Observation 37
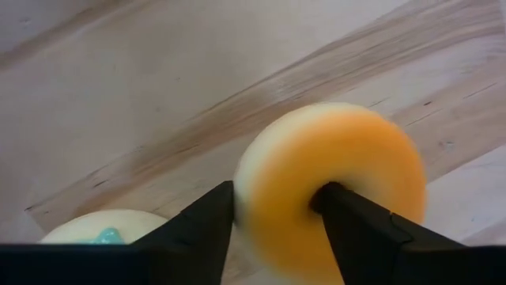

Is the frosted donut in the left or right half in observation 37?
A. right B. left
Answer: A
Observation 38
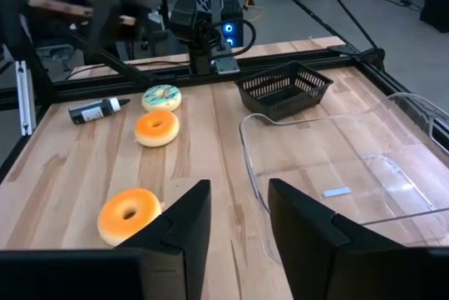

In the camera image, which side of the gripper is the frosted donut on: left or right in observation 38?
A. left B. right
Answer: A
